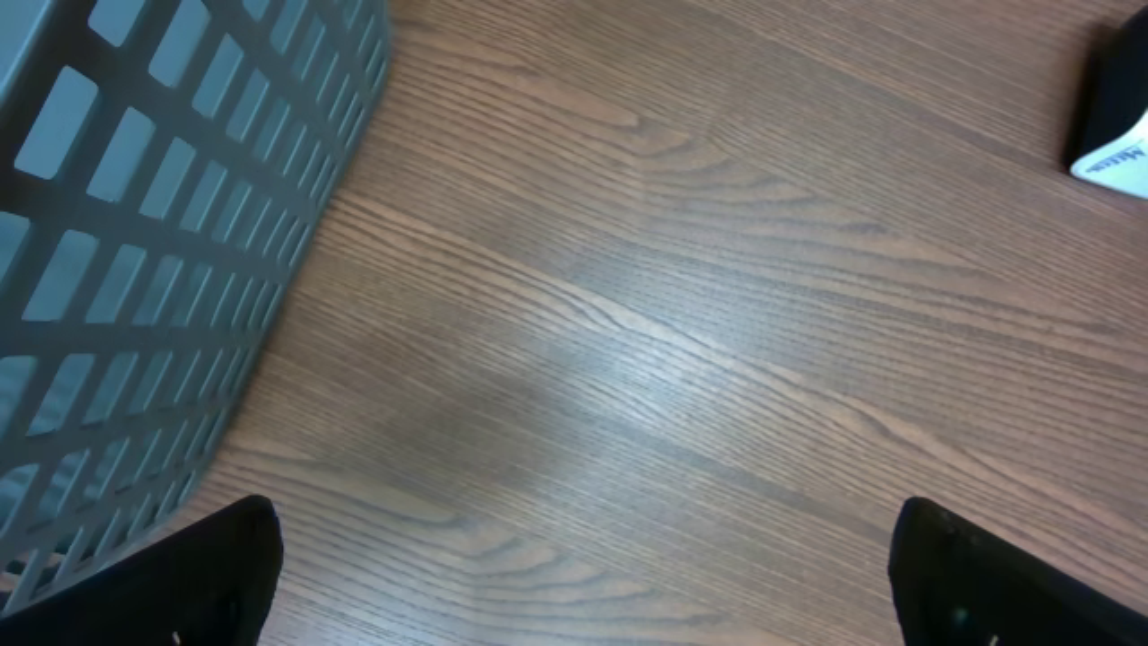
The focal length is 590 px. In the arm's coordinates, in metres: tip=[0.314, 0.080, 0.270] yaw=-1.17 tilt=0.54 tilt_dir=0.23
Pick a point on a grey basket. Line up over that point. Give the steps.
Grey basket: at (189, 104)
Where the gripper would land: (530, 410)
Offset right in the image ≈ -0.111 m
Offset up in the image ≈ 0.107 m
Image right, in the arm's axes = (cos(yaw), sin(yaw)) = (cos(-1.17), sin(-1.17)) = (0.390, -0.921)
Image up, in the arm's axes = (-sin(yaw), cos(yaw)) = (0.921, 0.390)
Move = offset right × image right + offset up × image up = -0.111 × (0.390, -0.921) + 0.107 × (0.921, 0.390) = (0.055, 0.144) m
Target = tip + move = (0.314, 0.080) + (0.055, 0.144) = (0.369, 0.224) m
Length of the move = √(0.055² + 0.144²) = 0.154 m
Already lined up (within 0.02 m)? 0.154 ≥ 0.02, so no
